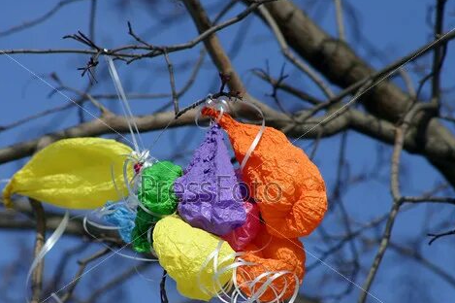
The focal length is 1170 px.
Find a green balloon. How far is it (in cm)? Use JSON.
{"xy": [154, 200], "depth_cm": 172.3}
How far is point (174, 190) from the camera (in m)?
1.712
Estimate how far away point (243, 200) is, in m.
1.689
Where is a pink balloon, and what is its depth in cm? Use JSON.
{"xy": [244, 229], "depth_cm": 167.5}
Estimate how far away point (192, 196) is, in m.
1.675
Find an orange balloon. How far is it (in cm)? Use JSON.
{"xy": [277, 178], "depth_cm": 164.4}
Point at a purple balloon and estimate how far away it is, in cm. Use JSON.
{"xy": [211, 188], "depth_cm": 165.5}
